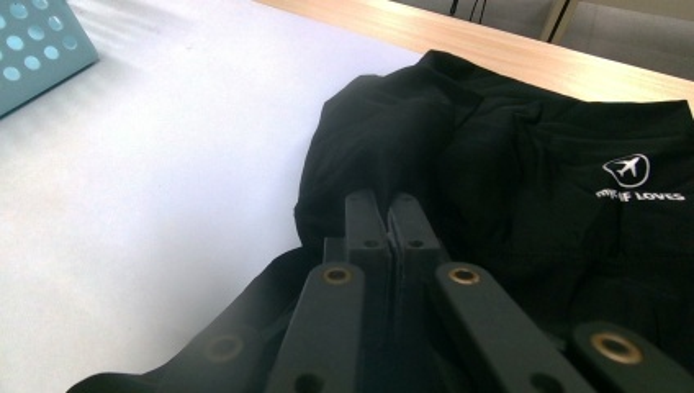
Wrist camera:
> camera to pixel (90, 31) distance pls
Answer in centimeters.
about 32.0 cm
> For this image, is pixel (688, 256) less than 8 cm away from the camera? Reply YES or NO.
NO
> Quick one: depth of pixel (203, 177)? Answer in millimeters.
about 218 mm
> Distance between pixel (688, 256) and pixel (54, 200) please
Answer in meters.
about 0.342 m
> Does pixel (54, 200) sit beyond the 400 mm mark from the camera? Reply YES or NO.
NO
